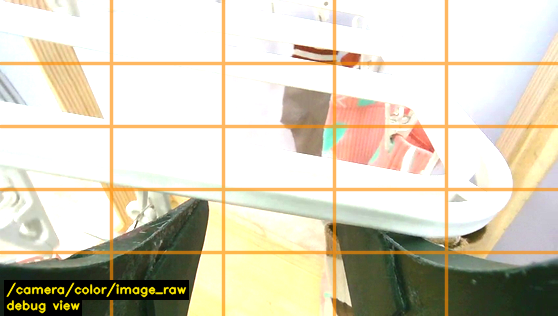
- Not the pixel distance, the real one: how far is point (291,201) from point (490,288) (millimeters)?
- 57 mm
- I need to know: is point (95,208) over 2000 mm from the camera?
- Nope
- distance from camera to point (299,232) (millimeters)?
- 605 mm
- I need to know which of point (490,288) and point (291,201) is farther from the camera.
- Point (291,201)
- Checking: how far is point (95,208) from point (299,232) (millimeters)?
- 509 mm
